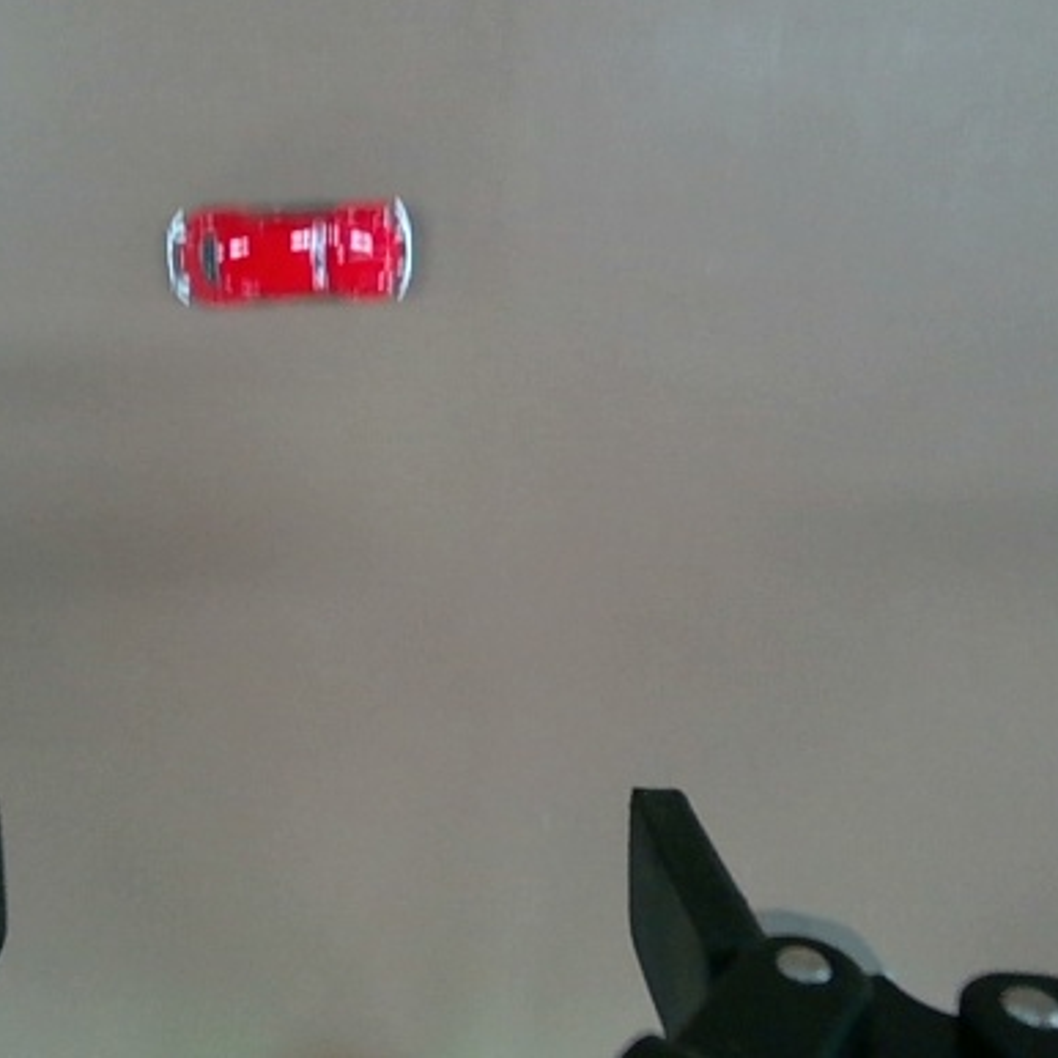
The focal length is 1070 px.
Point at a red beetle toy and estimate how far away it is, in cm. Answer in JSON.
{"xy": [291, 253], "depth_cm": 50.5}
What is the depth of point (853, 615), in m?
0.568
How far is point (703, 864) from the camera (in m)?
0.125
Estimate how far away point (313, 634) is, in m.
0.572
